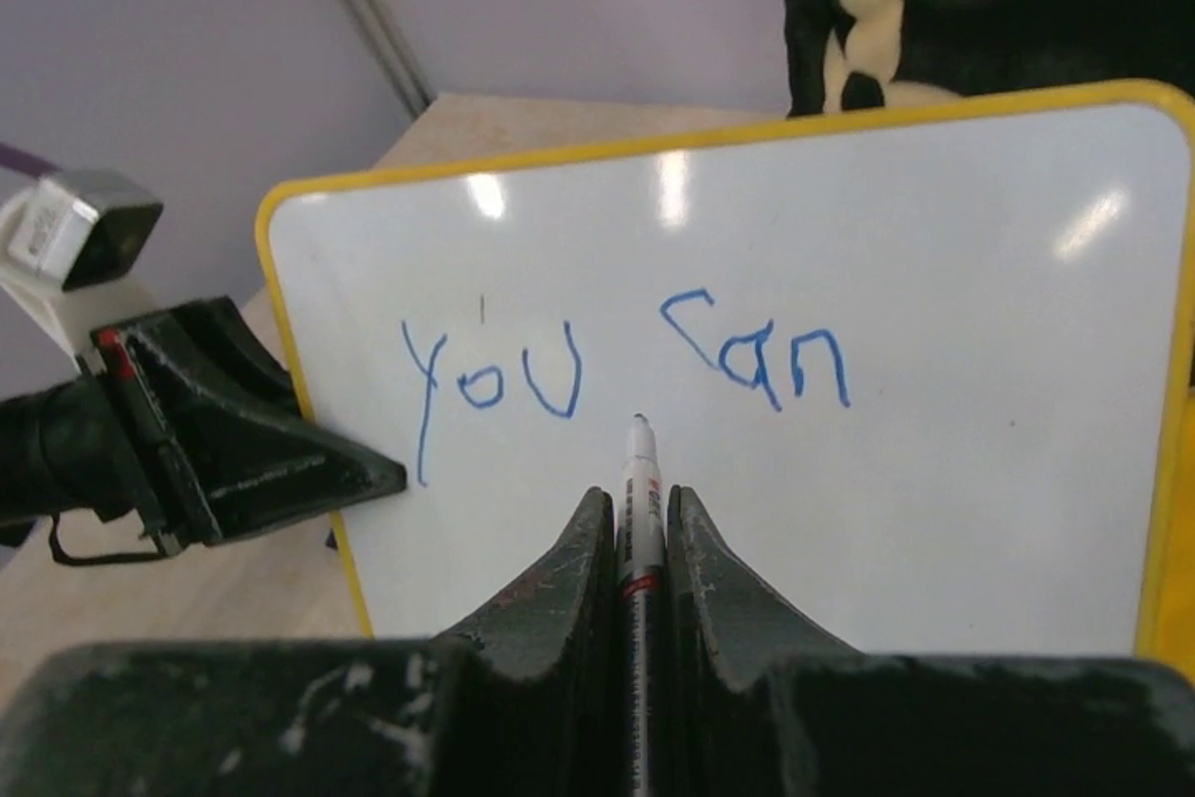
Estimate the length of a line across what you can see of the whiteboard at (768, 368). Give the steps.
Actual size ≈ 34.6 cm
Endpoints: (292, 368), (1187, 368)
Size in the image = 1187 - 292 = 895 px
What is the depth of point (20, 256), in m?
0.271
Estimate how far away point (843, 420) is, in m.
0.259
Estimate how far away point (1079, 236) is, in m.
0.217
